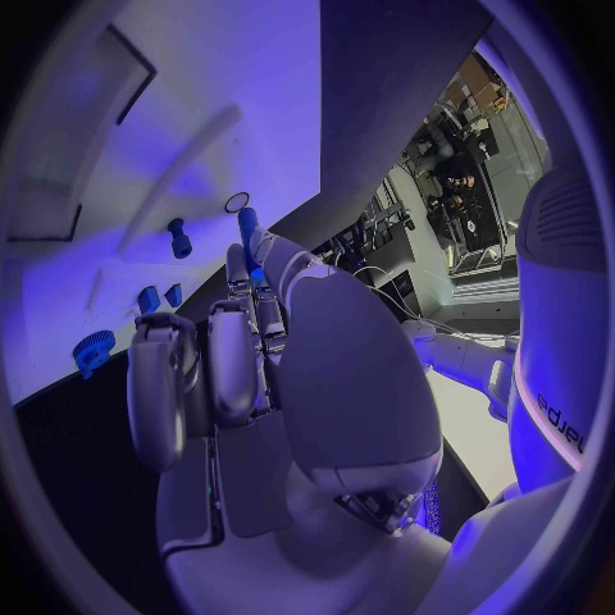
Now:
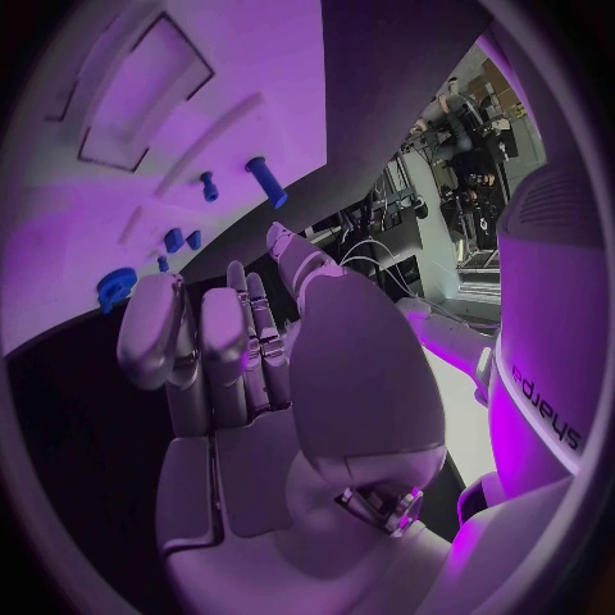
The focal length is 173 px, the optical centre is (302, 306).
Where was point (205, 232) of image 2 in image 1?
[186, 284]
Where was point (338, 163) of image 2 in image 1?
[332, 190]
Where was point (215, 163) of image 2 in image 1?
[186, 205]
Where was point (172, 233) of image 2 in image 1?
[145, 294]
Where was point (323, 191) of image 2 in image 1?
[315, 221]
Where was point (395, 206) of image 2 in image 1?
[384, 224]
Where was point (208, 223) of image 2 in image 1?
[188, 274]
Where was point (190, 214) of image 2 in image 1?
[164, 269]
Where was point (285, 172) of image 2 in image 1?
[271, 208]
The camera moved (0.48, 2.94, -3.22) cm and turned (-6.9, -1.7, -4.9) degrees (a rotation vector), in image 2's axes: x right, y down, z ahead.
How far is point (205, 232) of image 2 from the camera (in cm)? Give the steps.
Match in image 1: (186, 284)
Lens distortion: too large to triangulate
Estimated depth ≈ 23.0 cm
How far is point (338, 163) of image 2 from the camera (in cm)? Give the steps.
Match in image 1: (332, 190)
Lens distortion: too large to triangulate
Estimated depth ≈ 25.6 cm
